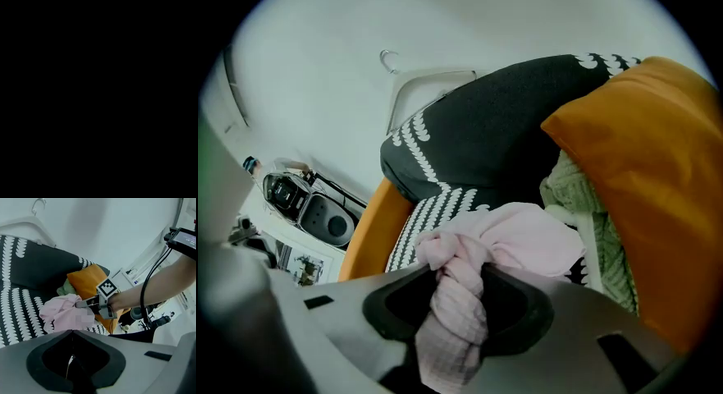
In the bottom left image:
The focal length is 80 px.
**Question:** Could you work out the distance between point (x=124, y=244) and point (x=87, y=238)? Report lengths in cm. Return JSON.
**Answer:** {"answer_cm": 63.1}

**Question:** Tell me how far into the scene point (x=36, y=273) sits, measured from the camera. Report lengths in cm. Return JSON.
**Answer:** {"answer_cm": 38.1}

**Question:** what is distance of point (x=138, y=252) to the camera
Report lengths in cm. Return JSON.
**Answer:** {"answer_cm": 149.9}

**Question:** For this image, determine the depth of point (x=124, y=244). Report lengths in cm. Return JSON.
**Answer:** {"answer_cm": 95.2}

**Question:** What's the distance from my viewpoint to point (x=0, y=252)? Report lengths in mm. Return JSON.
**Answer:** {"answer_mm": 155}

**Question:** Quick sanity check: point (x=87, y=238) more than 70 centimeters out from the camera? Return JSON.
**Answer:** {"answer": false}

